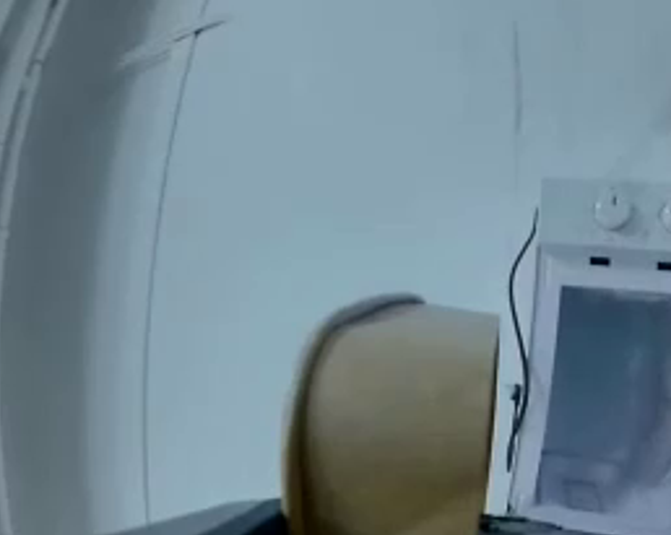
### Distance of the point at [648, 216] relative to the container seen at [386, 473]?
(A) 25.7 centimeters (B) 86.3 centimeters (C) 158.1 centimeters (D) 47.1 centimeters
(D) 47.1 centimeters

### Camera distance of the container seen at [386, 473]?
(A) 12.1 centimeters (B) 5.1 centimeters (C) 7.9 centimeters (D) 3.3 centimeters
(C) 7.9 centimeters

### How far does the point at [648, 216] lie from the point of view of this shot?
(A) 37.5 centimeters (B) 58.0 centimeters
(A) 37.5 centimeters

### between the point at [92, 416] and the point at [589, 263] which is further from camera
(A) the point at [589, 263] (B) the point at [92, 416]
(B) the point at [92, 416]

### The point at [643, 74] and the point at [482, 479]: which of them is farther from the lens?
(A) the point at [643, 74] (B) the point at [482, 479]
(A) the point at [643, 74]

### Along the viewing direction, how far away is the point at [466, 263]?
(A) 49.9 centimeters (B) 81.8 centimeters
(B) 81.8 centimeters

